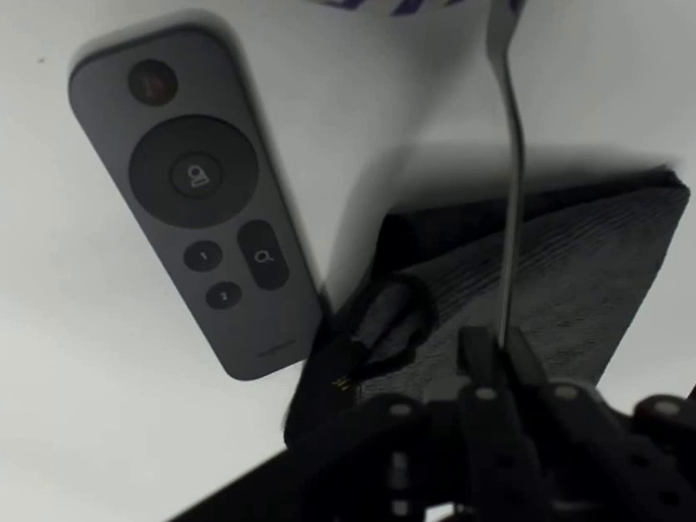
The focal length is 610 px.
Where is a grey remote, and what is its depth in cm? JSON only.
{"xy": [160, 102], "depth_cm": 17.3}
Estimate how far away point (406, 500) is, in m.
0.12
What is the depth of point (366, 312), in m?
0.23
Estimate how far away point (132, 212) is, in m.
0.19
